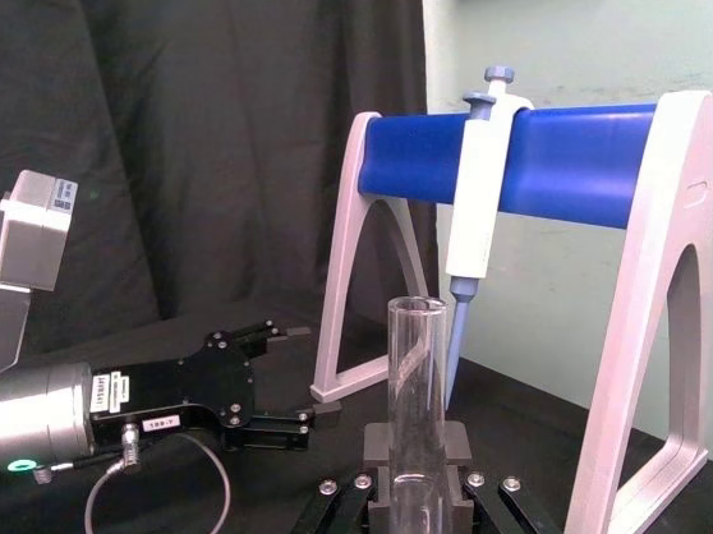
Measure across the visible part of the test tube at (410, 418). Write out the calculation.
Physical size ≈ 1.6 cm
Opposite edges: (389, 419), (444, 418)
Size in the image = √((444 - 389)² + (419 - 418)²) = 55 px
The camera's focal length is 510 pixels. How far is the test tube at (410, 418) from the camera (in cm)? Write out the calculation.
Depth = focal length × physical size / size in the image = 510 × 1.6 / 55 = 14.8 cm
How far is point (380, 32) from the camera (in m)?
0.790
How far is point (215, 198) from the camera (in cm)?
75.3
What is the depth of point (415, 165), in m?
0.409
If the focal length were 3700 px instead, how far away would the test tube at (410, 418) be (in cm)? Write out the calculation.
Depth = focal length × physical size / size in the image = 3700 × 1.6 / 55 = 107.6 cm
